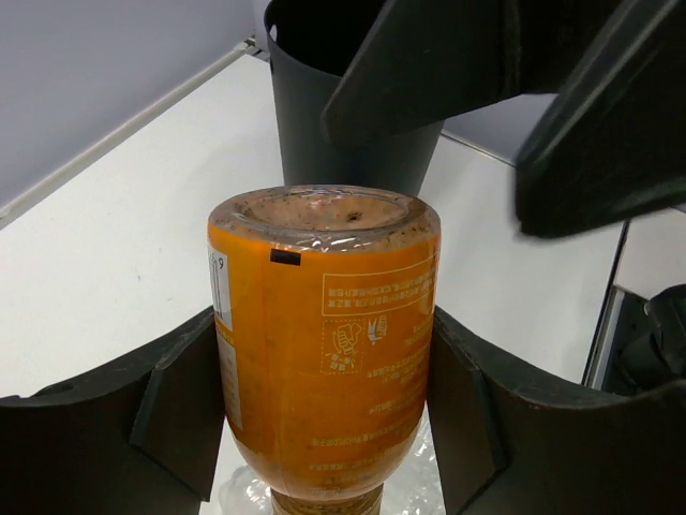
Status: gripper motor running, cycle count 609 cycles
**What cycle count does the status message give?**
609 cycles

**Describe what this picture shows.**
A dark gripper holds an upside-down bottle with an orange wrapper above a white surface, with a black container behind it.

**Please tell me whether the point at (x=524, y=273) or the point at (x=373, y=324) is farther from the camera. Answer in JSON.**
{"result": "point at (x=524, y=273)"}

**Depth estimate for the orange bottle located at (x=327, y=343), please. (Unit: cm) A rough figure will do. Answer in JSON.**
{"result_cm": 10}

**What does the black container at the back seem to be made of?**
It seems to be made of plastic.

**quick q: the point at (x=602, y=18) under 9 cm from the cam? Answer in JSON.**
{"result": false}

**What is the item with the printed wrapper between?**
It is between the two dark fingers of the gripper.

